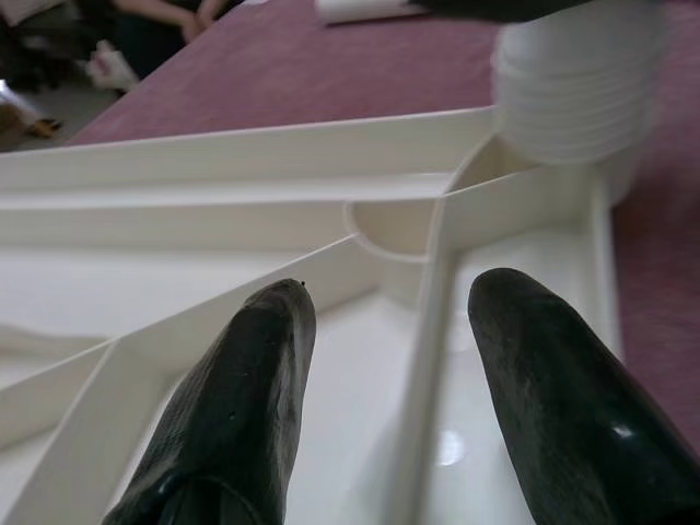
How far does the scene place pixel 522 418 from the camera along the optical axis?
7.3 centimetres

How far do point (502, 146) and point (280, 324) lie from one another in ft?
0.446

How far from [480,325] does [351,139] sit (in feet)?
0.515

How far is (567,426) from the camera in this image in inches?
2.37

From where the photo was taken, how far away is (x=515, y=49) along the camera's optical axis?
0.459 feet

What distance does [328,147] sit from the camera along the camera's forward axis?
0.766ft

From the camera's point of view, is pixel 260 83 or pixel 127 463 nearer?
pixel 127 463

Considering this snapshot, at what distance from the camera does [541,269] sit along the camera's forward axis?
162 mm

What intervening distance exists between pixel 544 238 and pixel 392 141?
3.51 inches

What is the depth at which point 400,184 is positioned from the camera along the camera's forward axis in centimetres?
21.6

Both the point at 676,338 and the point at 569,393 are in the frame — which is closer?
the point at 569,393

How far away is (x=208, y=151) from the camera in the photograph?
0.828 ft

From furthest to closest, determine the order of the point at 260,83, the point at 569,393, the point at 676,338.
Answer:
the point at 260,83 → the point at 676,338 → the point at 569,393

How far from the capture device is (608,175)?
0.538 ft

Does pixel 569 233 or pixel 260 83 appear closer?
pixel 569 233

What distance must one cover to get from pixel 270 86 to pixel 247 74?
0.151 ft

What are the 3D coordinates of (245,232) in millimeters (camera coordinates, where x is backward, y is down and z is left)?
(-217, -14, 55)

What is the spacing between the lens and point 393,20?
37.0cm

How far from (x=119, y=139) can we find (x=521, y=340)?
399 millimetres

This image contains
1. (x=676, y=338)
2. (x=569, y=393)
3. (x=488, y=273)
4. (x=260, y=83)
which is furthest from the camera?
(x=260, y=83)

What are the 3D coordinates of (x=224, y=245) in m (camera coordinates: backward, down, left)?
(-0.226, -0.008, 0.068)

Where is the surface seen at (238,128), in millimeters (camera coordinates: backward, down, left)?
(-327, -99, 87)

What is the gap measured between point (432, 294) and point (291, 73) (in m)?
0.279
